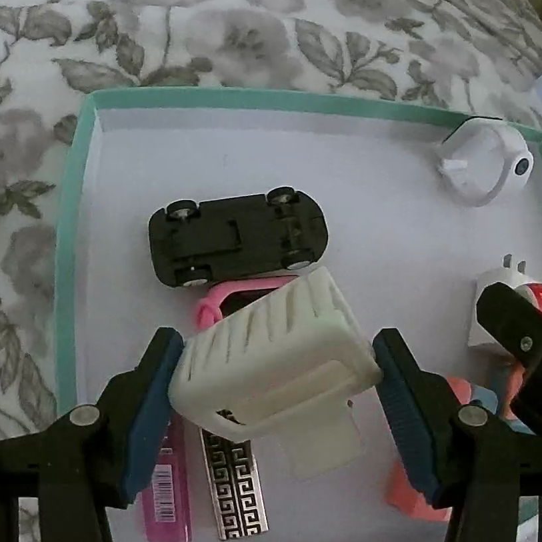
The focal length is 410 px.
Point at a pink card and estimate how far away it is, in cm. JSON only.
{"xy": [167, 482], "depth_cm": 13.7}
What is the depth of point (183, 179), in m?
0.194
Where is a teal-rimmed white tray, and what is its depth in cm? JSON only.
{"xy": [68, 242], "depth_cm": 15.0}
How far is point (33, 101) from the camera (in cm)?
19.4
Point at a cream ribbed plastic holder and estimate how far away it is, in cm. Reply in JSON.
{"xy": [277, 362], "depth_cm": 9.2}
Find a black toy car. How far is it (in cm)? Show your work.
Position in the image: (237, 239)
Edges: (149, 249), (326, 226)
Size in pixels = sqrt((326 - 149)**2 + (249 - 226)**2) = 178 px
True size ~ 7.5 cm
Distance = focal length * true size / size in pixels = 410 * 7.5 / 178 = 17.3 cm
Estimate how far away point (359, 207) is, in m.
0.209
